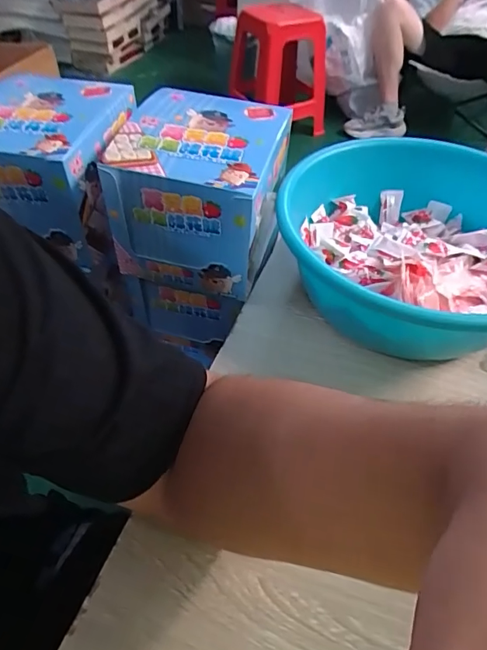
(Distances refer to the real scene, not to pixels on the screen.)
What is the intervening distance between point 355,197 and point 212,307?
21.7cm

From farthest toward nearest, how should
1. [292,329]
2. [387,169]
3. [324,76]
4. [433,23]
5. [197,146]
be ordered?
[324,76] → [433,23] → [387,169] → [292,329] → [197,146]

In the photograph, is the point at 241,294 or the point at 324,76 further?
the point at 324,76

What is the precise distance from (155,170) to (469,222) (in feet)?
1.217

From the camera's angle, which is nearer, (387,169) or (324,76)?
(387,169)

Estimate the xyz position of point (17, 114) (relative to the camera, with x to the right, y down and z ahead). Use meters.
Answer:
(-0.227, -0.211, 0.466)

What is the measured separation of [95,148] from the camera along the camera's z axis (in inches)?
18.33

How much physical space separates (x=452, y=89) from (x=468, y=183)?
1.510 metres

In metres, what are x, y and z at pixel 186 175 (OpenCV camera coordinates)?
(-0.050, -0.130, 0.405)

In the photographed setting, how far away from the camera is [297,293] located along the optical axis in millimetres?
502

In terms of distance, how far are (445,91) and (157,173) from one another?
1.754 m

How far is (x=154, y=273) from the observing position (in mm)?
492

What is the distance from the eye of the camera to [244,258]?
44.4 cm

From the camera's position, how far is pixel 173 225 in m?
0.438

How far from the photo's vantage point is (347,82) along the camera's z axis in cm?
188.0

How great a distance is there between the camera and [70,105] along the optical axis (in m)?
0.488

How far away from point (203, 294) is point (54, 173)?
0.619ft

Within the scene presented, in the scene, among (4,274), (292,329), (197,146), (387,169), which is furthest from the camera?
(387,169)

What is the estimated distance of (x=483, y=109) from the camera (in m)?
1.725

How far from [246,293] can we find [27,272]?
26.9cm

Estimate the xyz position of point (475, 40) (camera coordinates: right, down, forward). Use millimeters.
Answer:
(782, -963, 1570)

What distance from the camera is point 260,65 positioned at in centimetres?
208.1

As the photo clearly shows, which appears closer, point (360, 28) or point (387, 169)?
point (387, 169)
